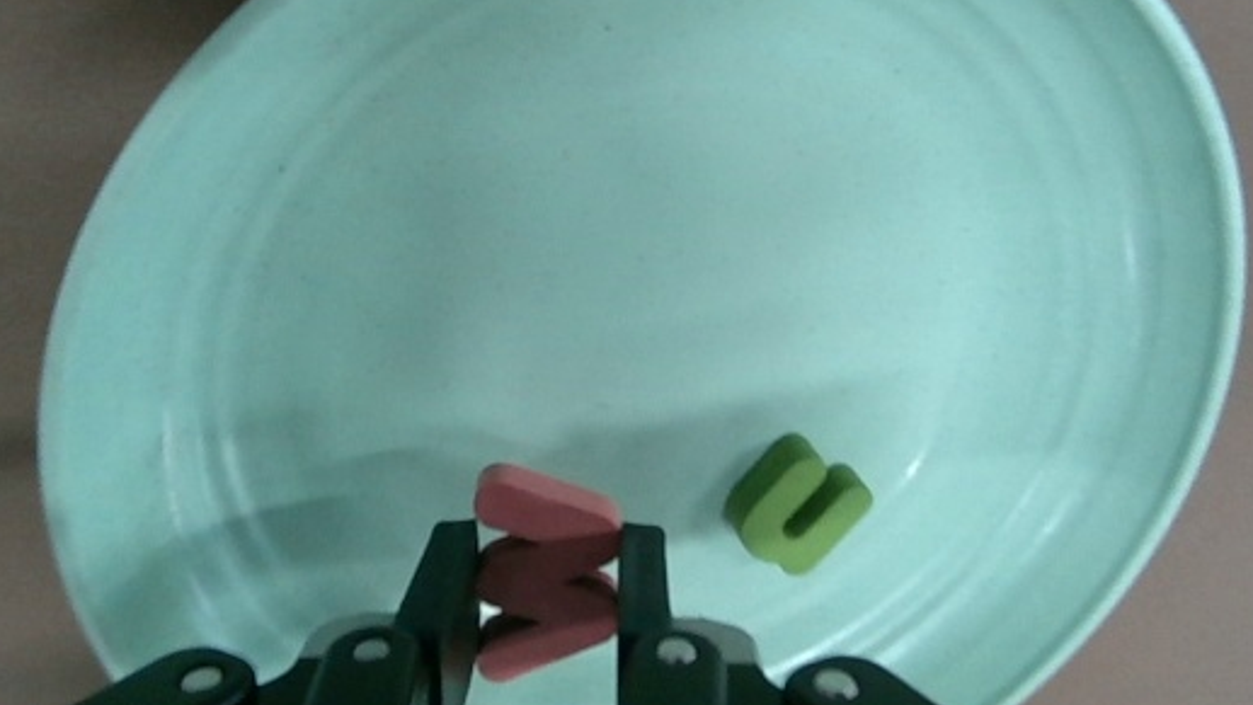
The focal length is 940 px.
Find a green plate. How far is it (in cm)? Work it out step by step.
Position in the image: (633, 141)
Edges: (88, 219), (1241, 293)
Size in pixels = sqrt((1241 - 88)^2 + (293 - 219)^2) = 1155 px
Actual size ≈ 18.2 cm
Depth = focal length * actual size / size in pixels = 940 * 18.2 / 1155 = 14.8 cm
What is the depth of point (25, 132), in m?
0.138
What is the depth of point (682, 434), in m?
0.178
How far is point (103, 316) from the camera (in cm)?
12.7
